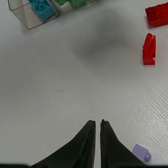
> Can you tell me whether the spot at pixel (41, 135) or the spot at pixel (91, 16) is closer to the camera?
The closer one is the spot at pixel (41, 135).
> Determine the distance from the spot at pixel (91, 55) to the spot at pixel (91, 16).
Roughly 9.0 cm in a straight line.
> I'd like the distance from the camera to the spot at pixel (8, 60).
It's 48.5 cm away.
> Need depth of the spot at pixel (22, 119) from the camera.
The depth is 41.7 cm.
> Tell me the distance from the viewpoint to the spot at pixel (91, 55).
Around 42.4 cm.
